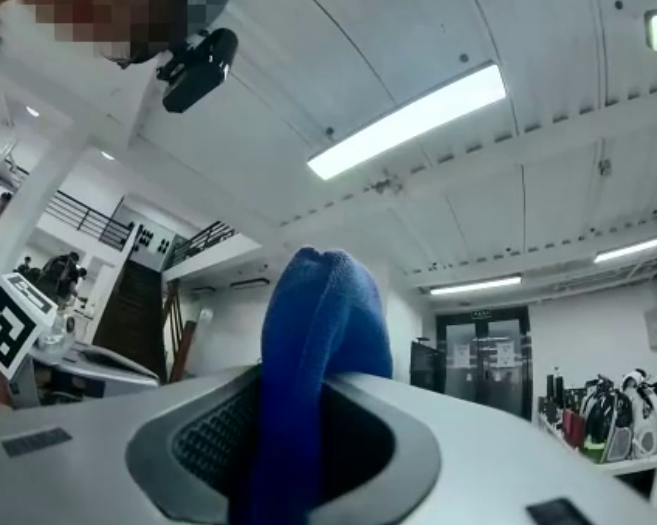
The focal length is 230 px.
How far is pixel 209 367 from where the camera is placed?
481.8 cm

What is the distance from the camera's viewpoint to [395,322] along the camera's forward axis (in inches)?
125.36

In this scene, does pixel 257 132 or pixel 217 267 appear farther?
pixel 217 267

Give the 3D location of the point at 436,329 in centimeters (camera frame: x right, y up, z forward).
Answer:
(234.2, -142.7, 490.5)

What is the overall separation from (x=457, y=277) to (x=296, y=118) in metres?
3.083

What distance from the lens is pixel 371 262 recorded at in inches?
136.97

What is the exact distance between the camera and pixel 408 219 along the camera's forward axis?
256.6cm

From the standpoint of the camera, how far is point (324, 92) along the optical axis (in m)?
1.390

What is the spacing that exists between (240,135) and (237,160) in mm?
307

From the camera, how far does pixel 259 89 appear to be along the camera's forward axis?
4.498 ft

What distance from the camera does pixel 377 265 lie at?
3.398 meters

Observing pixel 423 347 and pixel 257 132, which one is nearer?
pixel 257 132

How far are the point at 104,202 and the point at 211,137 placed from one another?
24.695 ft

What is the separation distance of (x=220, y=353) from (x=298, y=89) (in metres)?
5.235

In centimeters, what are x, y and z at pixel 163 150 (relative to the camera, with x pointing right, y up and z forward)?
(-164.7, 115.0, 188.6)

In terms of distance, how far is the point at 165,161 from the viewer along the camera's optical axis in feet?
6.362

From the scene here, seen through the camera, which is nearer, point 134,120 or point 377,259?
point 134,120

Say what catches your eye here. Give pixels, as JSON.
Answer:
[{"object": "cloth", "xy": [318, 327]}]
